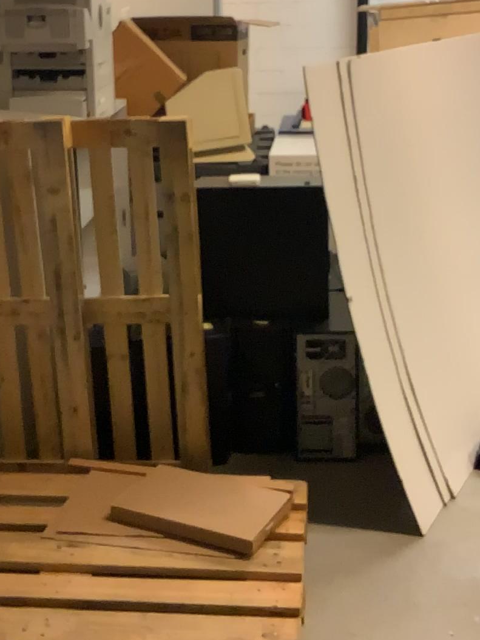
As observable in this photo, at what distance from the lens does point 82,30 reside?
336 cm

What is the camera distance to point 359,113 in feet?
9.73

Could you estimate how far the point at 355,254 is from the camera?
2920 millimetres

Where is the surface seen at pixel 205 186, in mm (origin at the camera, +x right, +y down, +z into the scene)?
(-119, -457, 3301)

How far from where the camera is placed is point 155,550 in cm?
256

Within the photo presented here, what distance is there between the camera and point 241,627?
2.33 meters

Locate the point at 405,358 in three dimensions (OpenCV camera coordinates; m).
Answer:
(0.52, 0.12, 3.11)

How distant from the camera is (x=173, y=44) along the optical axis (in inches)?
183

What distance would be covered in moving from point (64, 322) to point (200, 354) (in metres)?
0.50

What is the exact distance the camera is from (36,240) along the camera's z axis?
302cm

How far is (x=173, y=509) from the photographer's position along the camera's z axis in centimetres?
271

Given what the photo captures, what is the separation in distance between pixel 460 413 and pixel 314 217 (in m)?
0.85

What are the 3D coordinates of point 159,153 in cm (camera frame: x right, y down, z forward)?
(-23, -48, 281)

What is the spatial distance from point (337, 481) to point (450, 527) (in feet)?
1.37

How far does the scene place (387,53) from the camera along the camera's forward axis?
3.18 meters
